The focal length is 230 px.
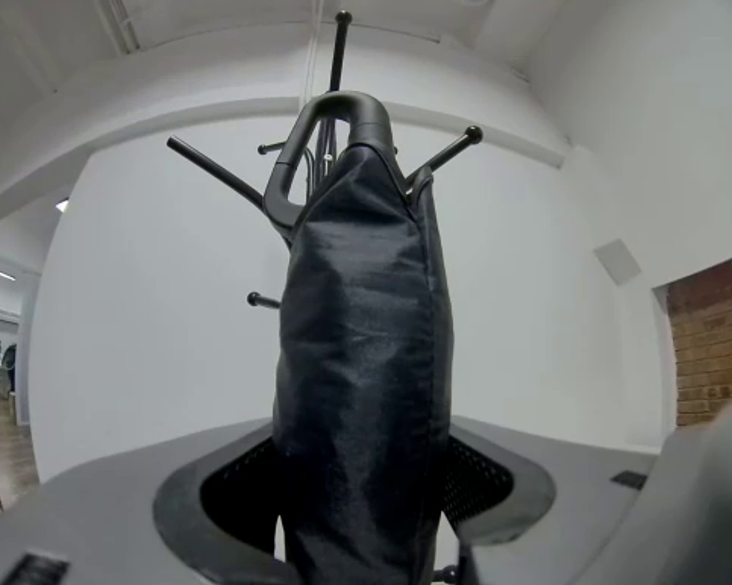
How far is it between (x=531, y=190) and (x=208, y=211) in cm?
123.0

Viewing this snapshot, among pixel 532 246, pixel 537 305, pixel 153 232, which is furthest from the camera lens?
pixel 532 246

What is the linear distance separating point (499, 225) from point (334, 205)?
0.825 meters

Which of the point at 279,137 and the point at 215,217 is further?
the point at 279,137

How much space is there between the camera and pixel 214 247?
54.9 centimetres

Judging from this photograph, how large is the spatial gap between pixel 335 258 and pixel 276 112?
3.361ft

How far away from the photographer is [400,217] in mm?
89

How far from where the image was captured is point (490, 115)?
0.869 metres

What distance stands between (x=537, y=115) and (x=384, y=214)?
1.733m

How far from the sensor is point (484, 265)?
665mm

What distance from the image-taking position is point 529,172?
87.7 centimetres

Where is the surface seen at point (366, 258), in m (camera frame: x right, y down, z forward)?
(0.000, -0.012, 0.081)

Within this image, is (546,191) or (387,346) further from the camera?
(546,191)

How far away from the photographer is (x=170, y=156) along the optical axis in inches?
24.46

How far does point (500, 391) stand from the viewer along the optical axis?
0.557 m

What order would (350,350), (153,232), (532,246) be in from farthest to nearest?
1. (532,246)
2. (153,232)
3. (350,350)

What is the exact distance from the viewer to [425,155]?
2.535 ft

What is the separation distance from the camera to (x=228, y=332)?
49.5 centimetres

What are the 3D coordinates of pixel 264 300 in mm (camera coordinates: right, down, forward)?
(-146, 12, 312)

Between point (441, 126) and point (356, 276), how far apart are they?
1.098 metres

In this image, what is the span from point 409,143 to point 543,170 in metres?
0.732

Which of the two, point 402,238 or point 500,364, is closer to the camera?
point 402,238

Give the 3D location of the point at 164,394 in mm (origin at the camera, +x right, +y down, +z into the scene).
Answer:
(-496, 251, 420)
